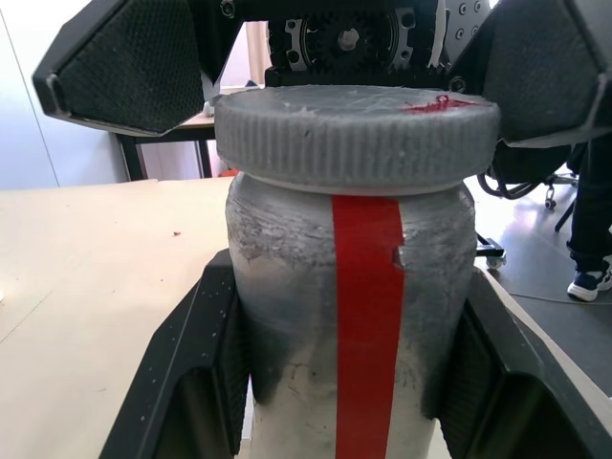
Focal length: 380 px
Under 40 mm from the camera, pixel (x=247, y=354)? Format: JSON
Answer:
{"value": false}
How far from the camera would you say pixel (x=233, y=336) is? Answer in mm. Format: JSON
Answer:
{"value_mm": 67}
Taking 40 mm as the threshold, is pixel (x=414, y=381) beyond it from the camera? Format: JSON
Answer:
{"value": true}
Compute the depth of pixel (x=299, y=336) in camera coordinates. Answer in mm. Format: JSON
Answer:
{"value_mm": 62}
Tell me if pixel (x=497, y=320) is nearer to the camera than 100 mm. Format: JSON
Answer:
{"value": true}
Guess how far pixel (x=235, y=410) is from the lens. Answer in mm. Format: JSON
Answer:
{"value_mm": 69}
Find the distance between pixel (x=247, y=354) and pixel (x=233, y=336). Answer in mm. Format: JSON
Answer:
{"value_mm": 11}
